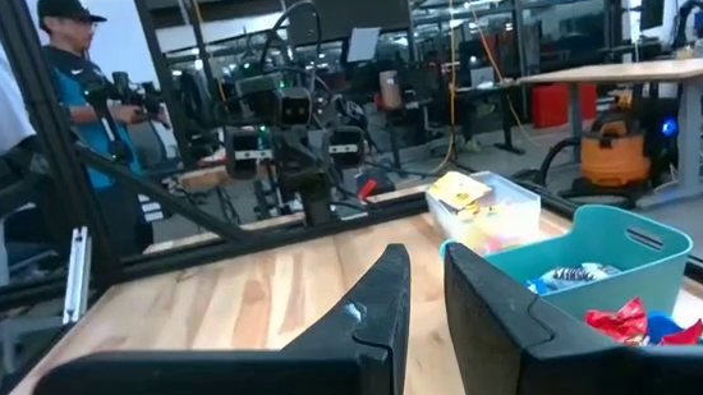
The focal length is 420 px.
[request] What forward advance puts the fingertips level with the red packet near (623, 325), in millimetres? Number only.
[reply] 140
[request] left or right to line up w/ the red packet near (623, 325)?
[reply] right
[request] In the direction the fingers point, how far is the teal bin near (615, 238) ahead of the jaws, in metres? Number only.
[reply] 0.306
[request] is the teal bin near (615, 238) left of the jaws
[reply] nope
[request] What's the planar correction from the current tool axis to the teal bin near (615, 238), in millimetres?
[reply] right by 224; down by 142
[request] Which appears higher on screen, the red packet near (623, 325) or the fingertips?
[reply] the fingertips
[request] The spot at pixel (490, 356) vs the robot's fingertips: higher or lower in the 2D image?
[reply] lower
